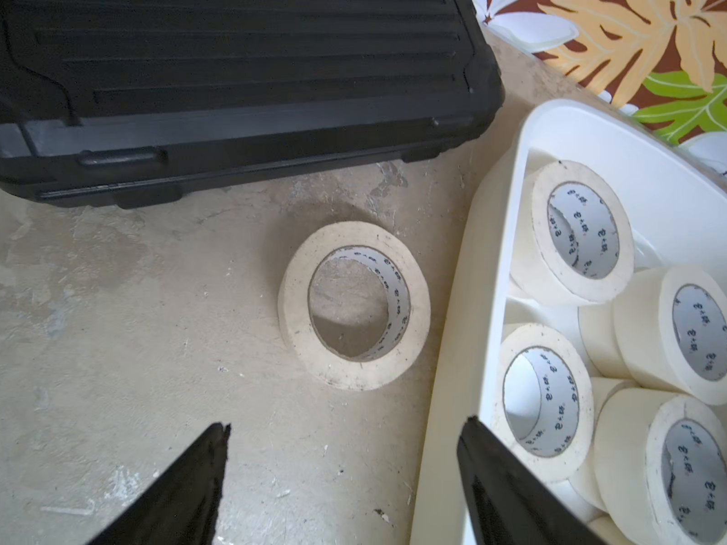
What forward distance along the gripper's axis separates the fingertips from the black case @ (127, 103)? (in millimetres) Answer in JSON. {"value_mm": 124}
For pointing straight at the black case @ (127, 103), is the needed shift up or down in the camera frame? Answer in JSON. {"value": "up"}
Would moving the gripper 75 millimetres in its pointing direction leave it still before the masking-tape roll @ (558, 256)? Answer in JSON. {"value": true}
